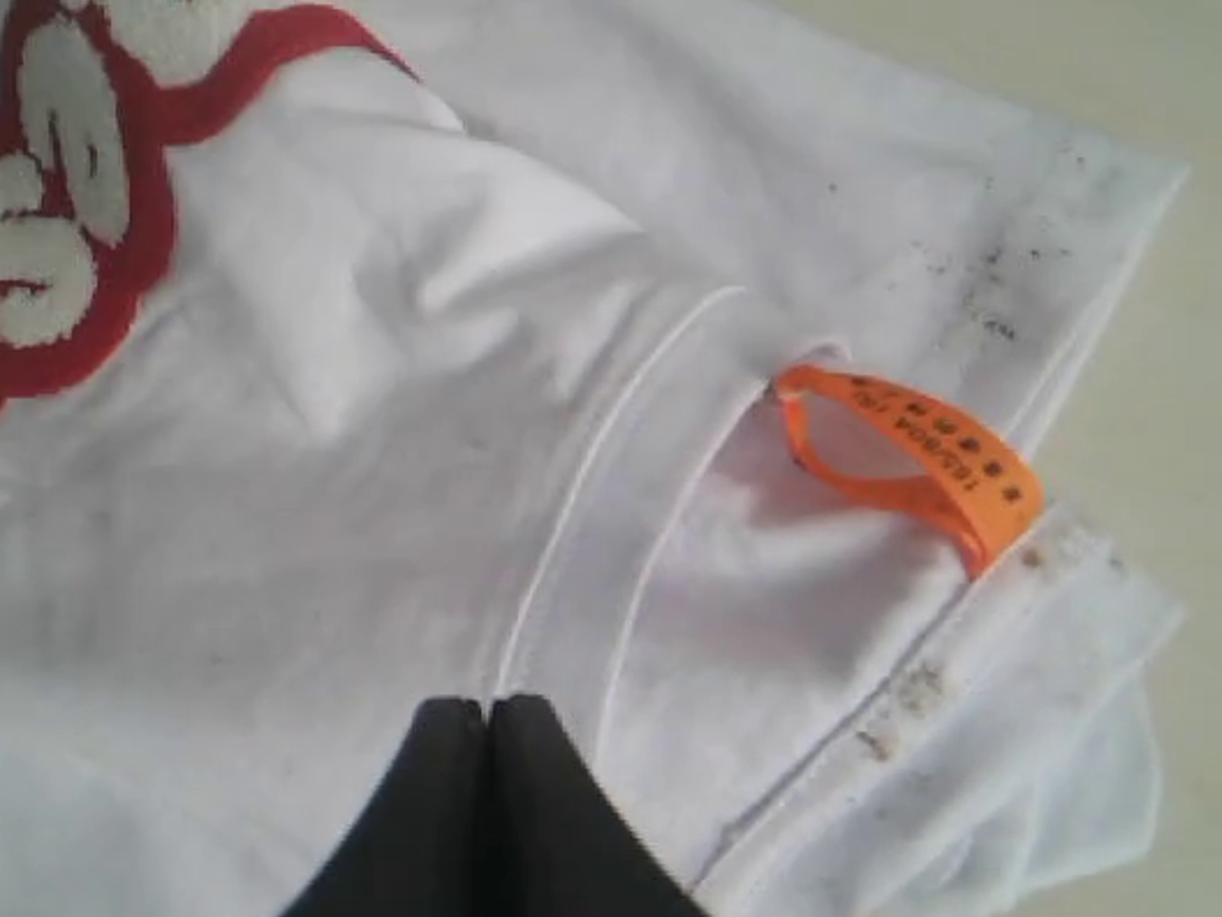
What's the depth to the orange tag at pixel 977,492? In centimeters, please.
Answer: Measured from the camera, the orange tag at pixel 977,492 is 18.2 centimeters away.
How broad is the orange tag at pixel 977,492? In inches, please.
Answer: The estimated width of the orange tag at pixel 977,492 is 0.8 inches.
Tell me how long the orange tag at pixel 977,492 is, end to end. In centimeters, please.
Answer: A ruler laid along the orange tag at pixel 977,492 would read about 4.8 centimeters.
